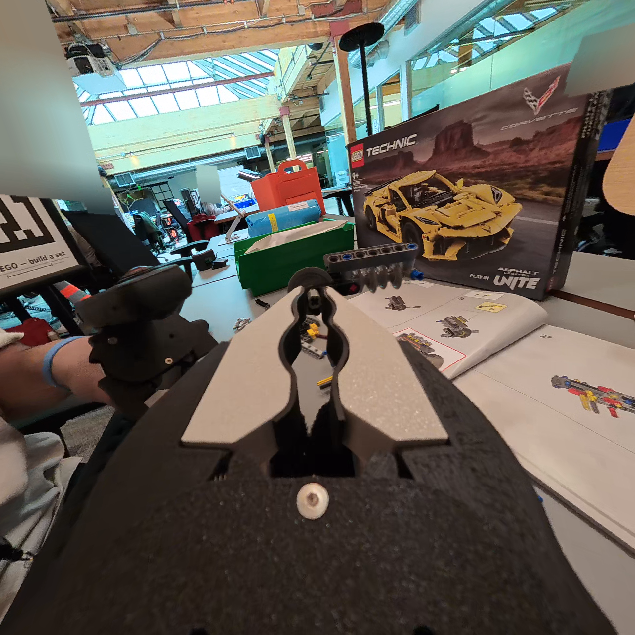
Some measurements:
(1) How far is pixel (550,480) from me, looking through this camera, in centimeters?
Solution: 18
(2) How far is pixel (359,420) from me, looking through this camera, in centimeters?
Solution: 7
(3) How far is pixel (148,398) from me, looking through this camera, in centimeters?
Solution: 21
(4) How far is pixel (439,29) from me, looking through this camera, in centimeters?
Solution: 406
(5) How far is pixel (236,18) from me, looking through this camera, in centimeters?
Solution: 367
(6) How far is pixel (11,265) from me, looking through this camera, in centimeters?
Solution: 58
